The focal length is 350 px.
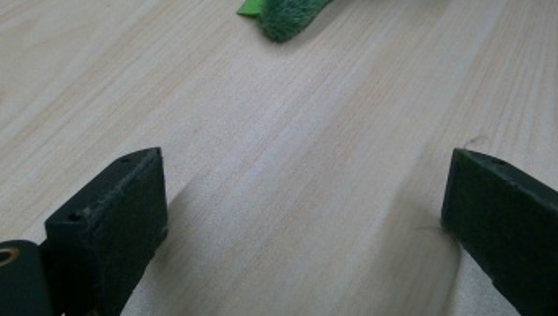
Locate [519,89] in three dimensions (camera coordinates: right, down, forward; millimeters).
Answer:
(87, -25, 126)

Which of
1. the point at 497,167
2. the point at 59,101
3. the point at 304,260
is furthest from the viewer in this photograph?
the point at 59,101

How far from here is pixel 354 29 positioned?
0.452ft

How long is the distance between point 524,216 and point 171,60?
0.385ft

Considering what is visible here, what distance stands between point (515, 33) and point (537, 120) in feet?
0.135

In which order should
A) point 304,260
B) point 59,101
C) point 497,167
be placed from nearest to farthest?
point 497,167 < point 304,260 < point 59,101

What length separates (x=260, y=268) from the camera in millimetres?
99

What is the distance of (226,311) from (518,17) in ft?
0.513

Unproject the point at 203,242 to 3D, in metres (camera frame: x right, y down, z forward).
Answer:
(-0.022, 0.024, 0.101)

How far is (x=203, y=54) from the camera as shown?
0.432ft

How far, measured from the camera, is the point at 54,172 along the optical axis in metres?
0.110

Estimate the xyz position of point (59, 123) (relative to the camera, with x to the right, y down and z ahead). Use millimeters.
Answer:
(-75, -12, 118)

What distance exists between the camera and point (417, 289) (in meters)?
0.097

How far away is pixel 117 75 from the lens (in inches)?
4.99

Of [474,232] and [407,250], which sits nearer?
[474,232]

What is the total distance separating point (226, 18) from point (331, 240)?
96 millimetres

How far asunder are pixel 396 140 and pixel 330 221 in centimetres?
3.6

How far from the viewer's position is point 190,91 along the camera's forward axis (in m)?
0.124

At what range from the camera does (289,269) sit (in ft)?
0.323

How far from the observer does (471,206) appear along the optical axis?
0.081 meters

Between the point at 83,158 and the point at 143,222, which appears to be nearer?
the point at 143,222

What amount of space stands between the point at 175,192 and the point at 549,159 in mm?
119

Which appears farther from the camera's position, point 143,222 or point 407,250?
point 407,250
